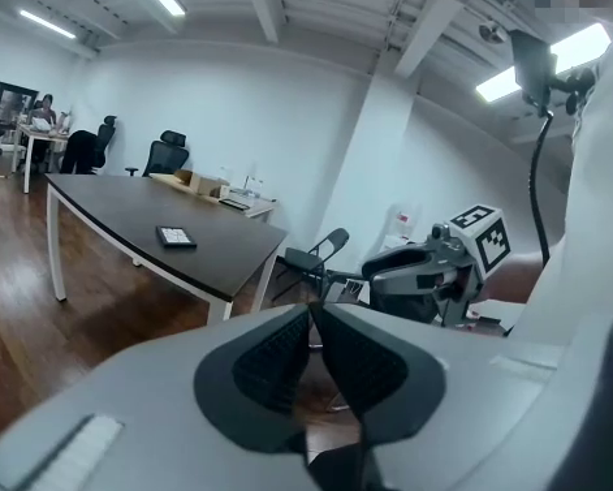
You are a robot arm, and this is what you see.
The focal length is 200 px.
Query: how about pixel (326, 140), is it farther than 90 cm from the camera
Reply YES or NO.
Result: YES
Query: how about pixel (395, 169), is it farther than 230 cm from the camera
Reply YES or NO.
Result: NO
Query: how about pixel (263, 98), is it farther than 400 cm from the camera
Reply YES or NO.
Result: NO
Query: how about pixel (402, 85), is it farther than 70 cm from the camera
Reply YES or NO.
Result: YES
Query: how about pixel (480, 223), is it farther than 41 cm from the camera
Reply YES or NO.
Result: NO
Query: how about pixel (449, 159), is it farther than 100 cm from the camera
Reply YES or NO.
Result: YES
